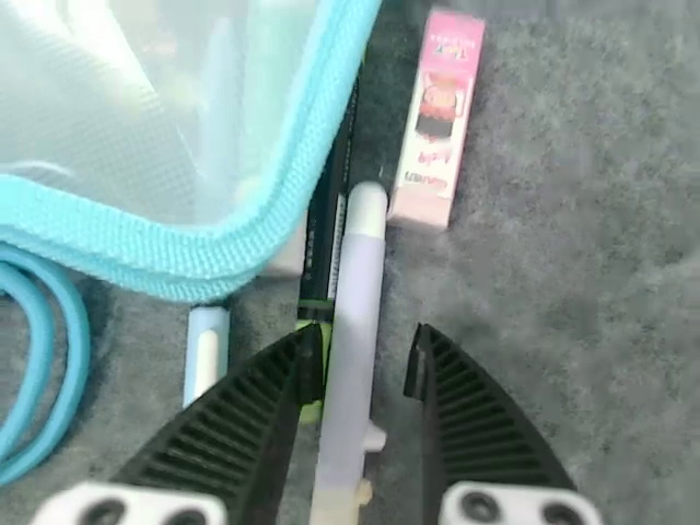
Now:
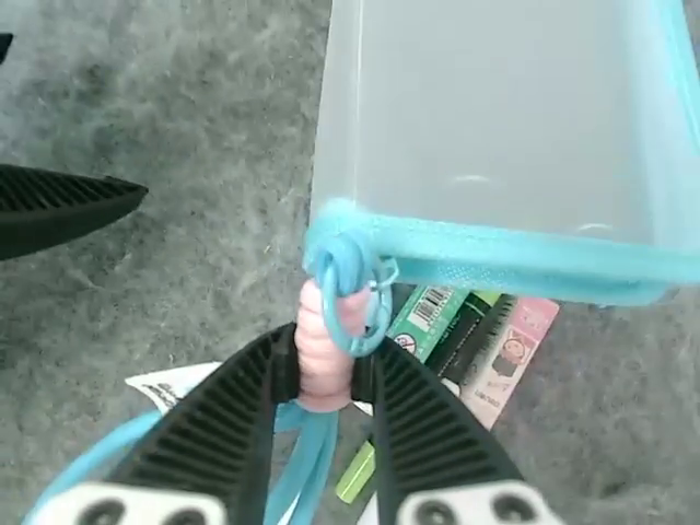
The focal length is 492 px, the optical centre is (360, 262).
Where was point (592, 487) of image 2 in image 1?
[644, 270]
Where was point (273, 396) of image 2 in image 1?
on the gripper
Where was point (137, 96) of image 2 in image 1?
out of view
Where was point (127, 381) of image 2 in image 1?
out of view
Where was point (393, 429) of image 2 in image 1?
on the gripper
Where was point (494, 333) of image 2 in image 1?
[409, 98]
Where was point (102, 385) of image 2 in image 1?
out of view
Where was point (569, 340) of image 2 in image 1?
[522, 82]
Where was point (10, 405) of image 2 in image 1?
out of view
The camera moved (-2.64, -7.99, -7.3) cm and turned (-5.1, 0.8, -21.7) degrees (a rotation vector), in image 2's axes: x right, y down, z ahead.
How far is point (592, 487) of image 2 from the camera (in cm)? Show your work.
Same point in image 1: (644, 270)
Lens distortion: small
Without the rotation = (644, 270) rotated by (5.1, -0.8, 21.7) degrees = (619, 329)
Disparity in y = 329 - 487 = -158 px
Pixels from centre = 329 - 262 = 67 px
Depth = (focal length * move down - pixels from centre * move ahead) / disparity = (492 * (-7.99) - 67 * (-7.3)) / (-158) = (-3931.08 - (-489.1)) / (-158) = -3441.98 / (-158) = 21.8 cm
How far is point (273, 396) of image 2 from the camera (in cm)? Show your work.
Same point in image 1: it moves with the camera, so can't triangulate
Depth ~ 11.2 cm
